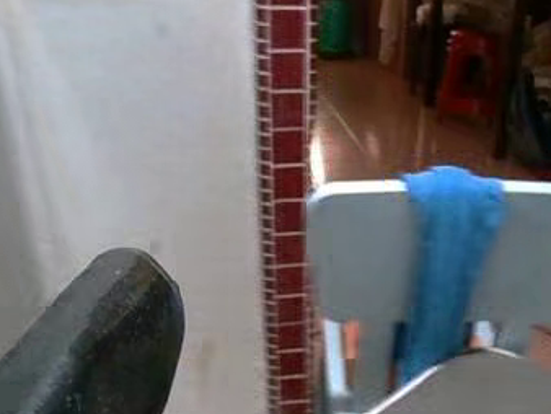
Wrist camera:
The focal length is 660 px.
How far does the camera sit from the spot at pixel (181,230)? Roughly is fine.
About 97 cm
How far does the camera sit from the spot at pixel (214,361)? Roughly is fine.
About 104 cm
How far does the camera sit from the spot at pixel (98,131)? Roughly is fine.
About 92 cm
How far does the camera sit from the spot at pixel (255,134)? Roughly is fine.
About 93 cm
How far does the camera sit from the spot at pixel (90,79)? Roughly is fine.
About 90 cm
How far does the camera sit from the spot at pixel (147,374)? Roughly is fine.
About 9 cm
